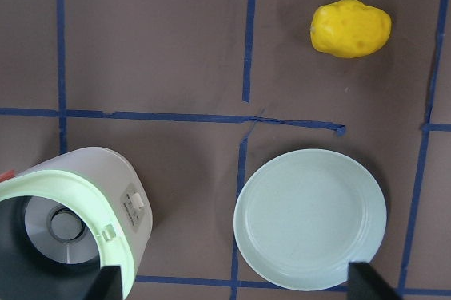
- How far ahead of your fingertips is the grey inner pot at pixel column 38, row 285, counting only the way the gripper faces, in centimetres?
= 26.0
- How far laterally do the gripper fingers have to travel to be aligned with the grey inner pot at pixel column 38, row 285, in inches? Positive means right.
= -8.2
